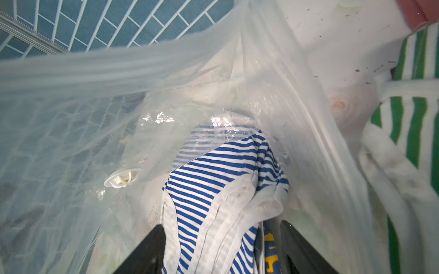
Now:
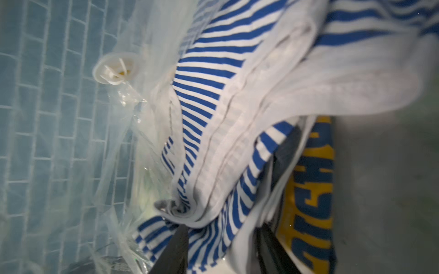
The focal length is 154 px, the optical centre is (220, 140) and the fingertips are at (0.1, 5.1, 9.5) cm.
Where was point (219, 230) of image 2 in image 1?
out of view
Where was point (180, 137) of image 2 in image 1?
[175, 233]
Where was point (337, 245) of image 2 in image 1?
out of view
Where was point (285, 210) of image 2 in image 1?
out of view
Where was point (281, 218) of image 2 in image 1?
out of view
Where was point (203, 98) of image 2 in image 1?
[198, 202]
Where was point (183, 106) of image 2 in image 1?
[178, 207]
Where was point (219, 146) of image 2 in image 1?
[214, 239]
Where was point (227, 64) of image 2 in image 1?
[214, 184]
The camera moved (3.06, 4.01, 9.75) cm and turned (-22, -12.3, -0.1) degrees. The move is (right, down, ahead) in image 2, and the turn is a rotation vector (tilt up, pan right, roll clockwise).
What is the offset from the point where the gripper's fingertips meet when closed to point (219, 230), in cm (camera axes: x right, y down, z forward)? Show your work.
Match in image 1: out of view, so can't triangulate
Depth by eye ≈ 11.4 cm
Right of the camera ≈ -0.1 cm
Down from the camera ≈ 6.2 cm
From the fingertips = (right, down, depth) - fingertips = (-0.1, 6.2, 11.4) - (0.1, 5.1, 9.5) = (-0.2, 1.1, 1.9) cm
Would the fingertips close on that exact spot? no
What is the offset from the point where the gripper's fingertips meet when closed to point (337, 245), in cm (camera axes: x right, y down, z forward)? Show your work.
Match in image 1: out of view, so can't triangulate
Depth by eye ≈ 8.4 cm
Right of the camera ≈ 6.4 cm
Down from the camera ≈ 5.3 cm
From the fingertips = (right, down, depth) - fingertips = (6.4, 5.3, 8.4) - (0.1, 5.1, 9.5) = (6.3, 0.2, -1.1) cm
Would the fingertips close on that exact spot? no
